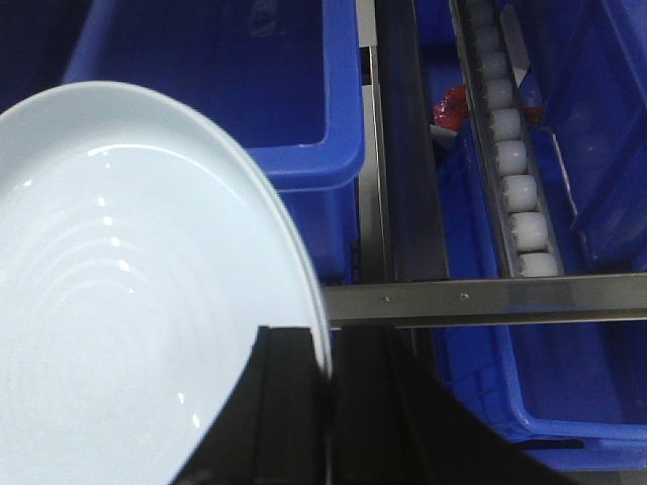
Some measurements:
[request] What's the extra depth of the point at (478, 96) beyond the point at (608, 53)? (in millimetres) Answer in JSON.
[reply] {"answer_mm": 169}
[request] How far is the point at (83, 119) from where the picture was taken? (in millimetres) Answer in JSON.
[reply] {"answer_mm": 153}
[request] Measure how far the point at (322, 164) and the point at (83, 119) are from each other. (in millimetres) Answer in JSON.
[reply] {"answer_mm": 106}
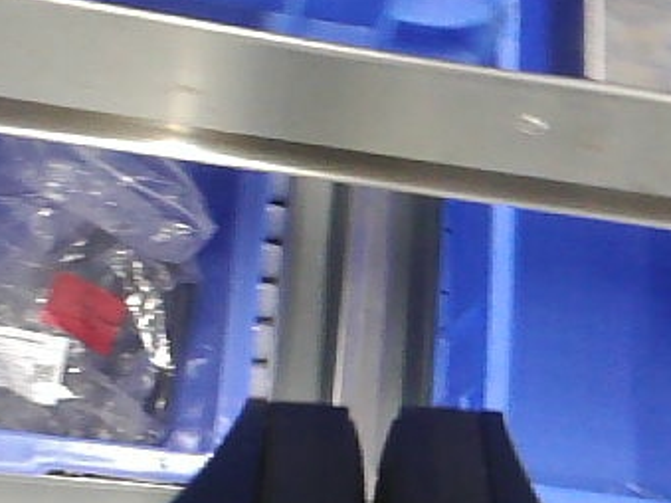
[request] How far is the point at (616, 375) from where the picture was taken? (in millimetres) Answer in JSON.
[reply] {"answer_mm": 840}
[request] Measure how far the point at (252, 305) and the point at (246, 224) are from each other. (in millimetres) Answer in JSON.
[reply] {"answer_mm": 60}
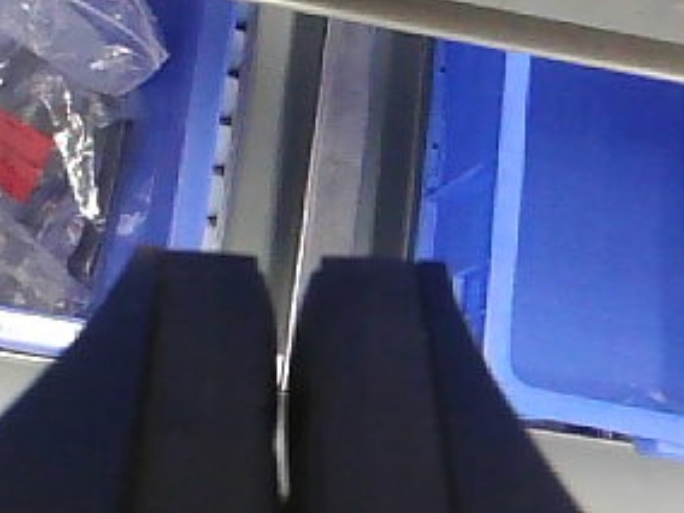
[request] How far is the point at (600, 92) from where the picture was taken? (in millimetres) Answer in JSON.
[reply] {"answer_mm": 870}
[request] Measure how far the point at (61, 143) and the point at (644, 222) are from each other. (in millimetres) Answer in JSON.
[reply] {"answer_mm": 412}
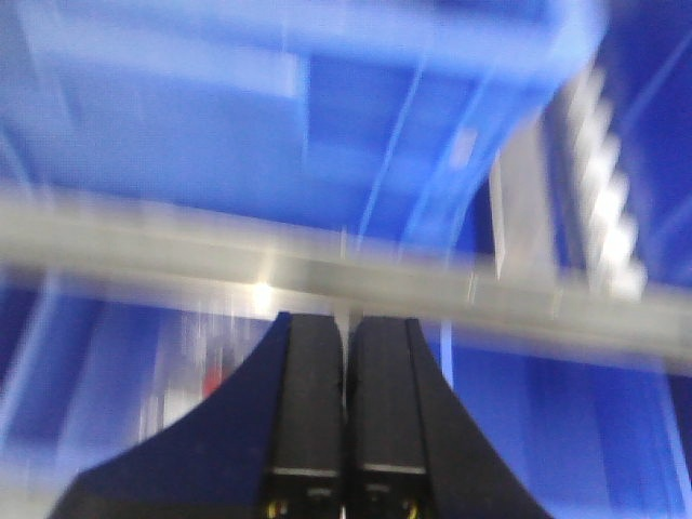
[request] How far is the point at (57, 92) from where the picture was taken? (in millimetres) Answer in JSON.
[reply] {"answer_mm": 246}
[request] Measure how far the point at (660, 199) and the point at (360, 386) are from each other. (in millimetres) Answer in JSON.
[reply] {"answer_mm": 348}
